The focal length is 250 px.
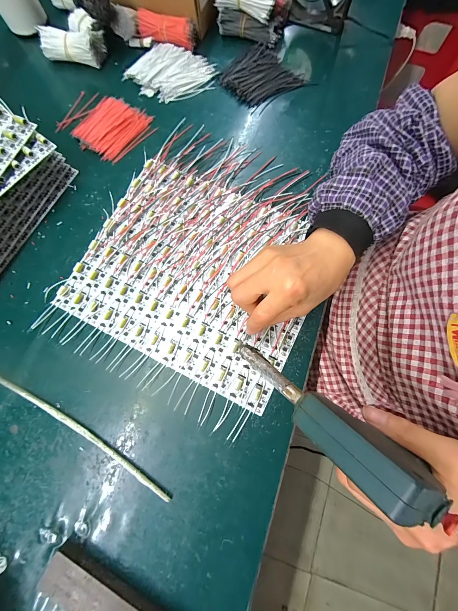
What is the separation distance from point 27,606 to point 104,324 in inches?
11.00

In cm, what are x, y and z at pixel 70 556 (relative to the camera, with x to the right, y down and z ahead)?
(-15.4, 24.4, 24.0)

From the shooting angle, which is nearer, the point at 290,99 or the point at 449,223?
the point at 449,223

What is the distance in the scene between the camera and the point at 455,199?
19.2 centimetres

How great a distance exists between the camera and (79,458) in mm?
269

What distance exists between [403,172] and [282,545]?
1154 mm

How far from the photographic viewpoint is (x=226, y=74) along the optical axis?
0.383 meters

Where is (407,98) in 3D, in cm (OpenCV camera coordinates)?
(19.4, -22.4, 26.7)

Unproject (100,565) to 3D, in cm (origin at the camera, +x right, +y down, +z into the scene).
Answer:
(-12.7, 25.5, 24.2)

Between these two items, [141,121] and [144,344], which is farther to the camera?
[141,121]

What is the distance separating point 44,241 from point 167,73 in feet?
1.044

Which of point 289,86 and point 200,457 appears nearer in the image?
point 200,457

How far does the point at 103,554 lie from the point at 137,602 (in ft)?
0.169

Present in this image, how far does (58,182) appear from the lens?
35.1 cm

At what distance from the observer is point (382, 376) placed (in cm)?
29.8

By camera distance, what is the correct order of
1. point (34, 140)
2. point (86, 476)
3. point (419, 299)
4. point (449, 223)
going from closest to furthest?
point (449, 223), point (419, 299), point (86, 476), point (34, 140)

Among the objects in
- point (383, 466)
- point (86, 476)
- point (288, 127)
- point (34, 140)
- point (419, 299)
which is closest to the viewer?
point (383, 466)

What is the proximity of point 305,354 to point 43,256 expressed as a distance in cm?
36.3

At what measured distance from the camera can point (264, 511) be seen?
0.257 metres

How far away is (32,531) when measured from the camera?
0.254 meters

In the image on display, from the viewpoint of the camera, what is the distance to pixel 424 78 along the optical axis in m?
1.129

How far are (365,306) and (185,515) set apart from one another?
0.309 m

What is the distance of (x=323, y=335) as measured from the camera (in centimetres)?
36.4
